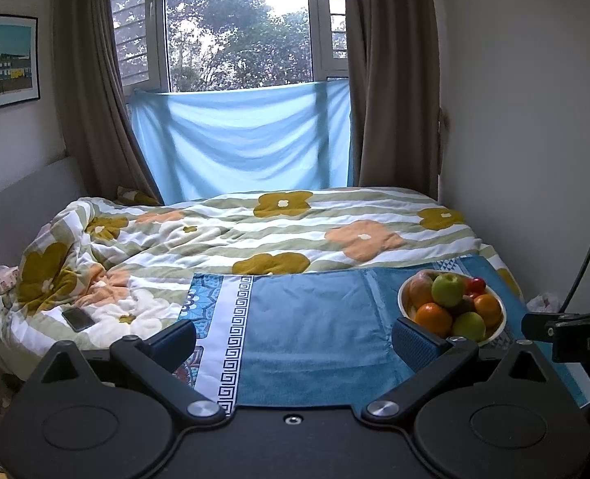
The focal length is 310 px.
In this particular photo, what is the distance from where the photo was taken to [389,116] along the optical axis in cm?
152.8

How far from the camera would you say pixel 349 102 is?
1.680 metres

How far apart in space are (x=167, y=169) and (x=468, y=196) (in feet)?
5.721

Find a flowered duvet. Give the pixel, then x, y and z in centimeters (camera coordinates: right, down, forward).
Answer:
(258, 230), at (-15.4, -3.9, 126.7)

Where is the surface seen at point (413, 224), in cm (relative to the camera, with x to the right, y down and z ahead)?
(50.0, -6.7, 122.2)

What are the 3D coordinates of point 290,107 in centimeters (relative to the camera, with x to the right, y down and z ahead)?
(-2.4, -77.9, 167.4)

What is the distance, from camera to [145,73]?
1493 millimetres

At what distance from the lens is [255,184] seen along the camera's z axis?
1.851m

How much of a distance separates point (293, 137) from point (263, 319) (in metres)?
1.452

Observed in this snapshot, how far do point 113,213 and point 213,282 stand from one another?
3.653 feet

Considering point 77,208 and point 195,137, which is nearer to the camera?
point 77,208

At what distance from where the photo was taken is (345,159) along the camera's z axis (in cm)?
184.8

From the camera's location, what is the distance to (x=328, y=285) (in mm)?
596

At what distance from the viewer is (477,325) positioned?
39.2 centimetres

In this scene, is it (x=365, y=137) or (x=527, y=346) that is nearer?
(x=527, y=346)

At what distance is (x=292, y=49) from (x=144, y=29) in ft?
3.063

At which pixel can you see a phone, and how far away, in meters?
[78, 319], 0.773 meters

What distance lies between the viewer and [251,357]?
1.438ft

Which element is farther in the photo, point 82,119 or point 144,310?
point 82,119

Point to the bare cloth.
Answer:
(311, 320)
